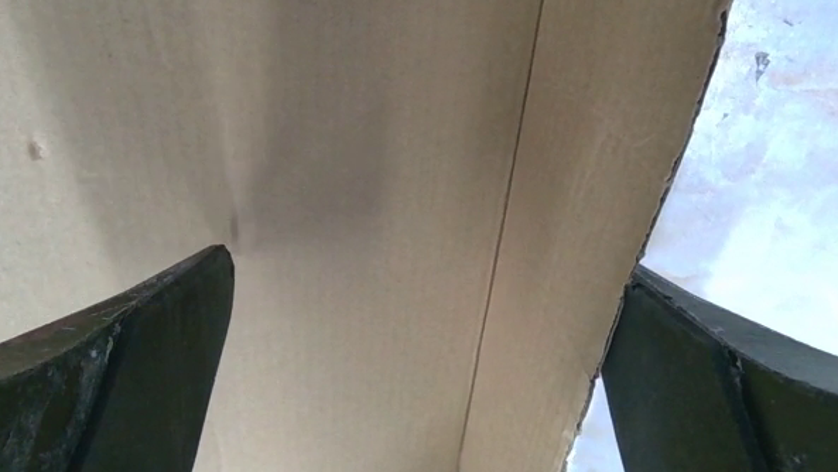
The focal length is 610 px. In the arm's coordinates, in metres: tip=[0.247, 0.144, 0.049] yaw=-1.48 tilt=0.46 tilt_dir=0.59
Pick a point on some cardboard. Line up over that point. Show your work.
Cardboard: at (184, 34)
Where the gripper would land: (437, 192)
Gap right in the picture ≈ -0.050 m
Gap up in the picture ≈ 0.052 m
Picture right, in the arm's axes = (cos(yaw), sin(yaw)) = (cos(-1.48), sin(-1.48)) = (0.091, -0.996)
Picture up, in the arm's axes = (-sin(yaw), cos(yaw)) = (0.996, 0.091)
Move = gap right · picture right + gap up · picture up = -0.050 · (0.091, -0.996) + 0.052 · (0.996, 0.091) = (0.047, 0.055) m
Goal = tip + move = (0.247, 0.144) + (0.047, 0.055) = (0.294, 0.199) m
Distance to move = √(0.047² + 0.055²) = 0.072 m
Lined up to begin with (within 0.02 m)? 0.072 ≥ 0.02, so no
